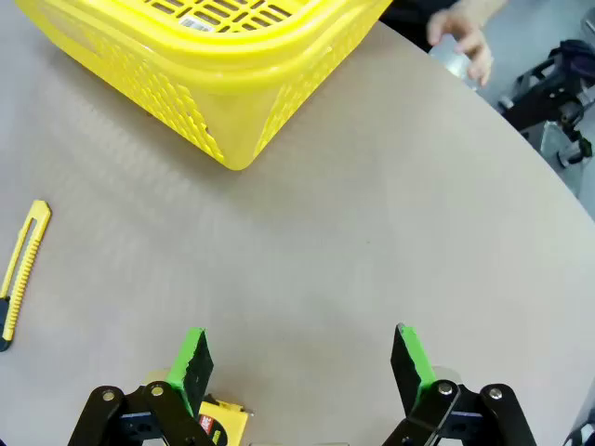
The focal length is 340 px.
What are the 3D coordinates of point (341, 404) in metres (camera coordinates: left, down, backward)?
(-0.035, 0.137, -0.242)

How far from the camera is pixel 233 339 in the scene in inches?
9.50

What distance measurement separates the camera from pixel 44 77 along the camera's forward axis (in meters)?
0.258

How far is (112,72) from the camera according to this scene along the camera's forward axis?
20.5 centimetres

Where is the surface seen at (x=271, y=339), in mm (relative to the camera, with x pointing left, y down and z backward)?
(19, 81, -245)

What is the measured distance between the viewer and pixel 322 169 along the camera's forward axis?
27.6cm

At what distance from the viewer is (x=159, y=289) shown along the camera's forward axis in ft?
0.789

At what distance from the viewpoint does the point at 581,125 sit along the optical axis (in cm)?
120.7

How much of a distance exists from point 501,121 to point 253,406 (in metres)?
0.377

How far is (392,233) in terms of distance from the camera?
27.4cm

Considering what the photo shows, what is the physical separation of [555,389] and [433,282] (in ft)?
0.722

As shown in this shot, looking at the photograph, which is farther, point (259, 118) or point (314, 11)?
point (259, 118)

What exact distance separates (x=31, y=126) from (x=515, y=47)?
2422 millimetres

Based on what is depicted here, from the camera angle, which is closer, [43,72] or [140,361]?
[140,361]

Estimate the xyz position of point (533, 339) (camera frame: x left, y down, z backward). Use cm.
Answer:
(-24.2, 11.1, -27.6)

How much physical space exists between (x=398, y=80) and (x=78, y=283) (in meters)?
0.346

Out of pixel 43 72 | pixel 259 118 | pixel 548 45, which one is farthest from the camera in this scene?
pixel 548 45

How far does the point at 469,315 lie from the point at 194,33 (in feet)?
0.967

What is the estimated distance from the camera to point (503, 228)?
29.2 cm

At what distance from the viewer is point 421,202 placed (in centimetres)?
28.3

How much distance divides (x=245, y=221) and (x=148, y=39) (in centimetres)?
19.1

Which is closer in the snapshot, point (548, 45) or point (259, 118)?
point (259, 118)

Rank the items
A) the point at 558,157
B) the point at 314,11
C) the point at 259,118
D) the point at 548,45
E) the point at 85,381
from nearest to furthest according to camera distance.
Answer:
1. the point at 314,11
2. the point at 259,118
3. the point at 85,381
4. the point at 558,157
5. the point at 548,45
